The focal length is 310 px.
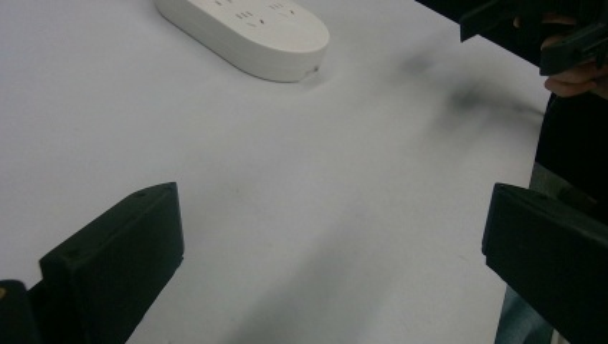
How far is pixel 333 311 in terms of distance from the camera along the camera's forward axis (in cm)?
15.9

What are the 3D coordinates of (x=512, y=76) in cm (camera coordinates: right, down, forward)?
(28.8, -13.2, 42.7)

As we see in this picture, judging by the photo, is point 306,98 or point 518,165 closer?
point 306,98

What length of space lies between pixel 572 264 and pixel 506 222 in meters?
0.017

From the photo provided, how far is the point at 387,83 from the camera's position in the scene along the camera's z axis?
0.320 meters

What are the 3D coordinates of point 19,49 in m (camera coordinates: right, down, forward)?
(-0.193, -0.083, 0.210)

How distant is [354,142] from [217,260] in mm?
140

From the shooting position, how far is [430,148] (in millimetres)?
272

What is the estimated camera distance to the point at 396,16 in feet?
1.467

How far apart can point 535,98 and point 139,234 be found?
488 mm

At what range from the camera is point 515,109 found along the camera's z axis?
36.6cm

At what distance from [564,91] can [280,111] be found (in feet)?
0.896

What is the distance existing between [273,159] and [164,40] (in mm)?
148

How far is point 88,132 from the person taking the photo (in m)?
0.184

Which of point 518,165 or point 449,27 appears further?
point 449,27

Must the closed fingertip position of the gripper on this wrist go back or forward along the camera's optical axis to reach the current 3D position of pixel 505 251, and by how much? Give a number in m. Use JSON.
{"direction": "back", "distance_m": 0.032}

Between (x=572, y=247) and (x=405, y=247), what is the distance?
0.448ft

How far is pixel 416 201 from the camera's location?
22.6cm

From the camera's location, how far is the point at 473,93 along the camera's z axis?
36.2cm

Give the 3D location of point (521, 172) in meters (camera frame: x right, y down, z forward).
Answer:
(0.202, 0.000, 0.287)

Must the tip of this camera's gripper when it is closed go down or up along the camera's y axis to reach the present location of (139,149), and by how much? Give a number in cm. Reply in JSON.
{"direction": "up", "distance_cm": 2.1}

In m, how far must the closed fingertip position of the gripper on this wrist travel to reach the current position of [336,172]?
0.108

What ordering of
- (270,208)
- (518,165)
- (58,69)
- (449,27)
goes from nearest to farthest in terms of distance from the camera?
(270,208) < (58,69) < (518,165) < (449,27)

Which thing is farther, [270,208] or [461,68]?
[461,68]

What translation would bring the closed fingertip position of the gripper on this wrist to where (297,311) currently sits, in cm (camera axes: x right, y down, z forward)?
(-1.3, 6.2, 4.1)

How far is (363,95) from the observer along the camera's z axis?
293mm

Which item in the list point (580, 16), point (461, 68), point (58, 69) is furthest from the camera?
point (461, 68)
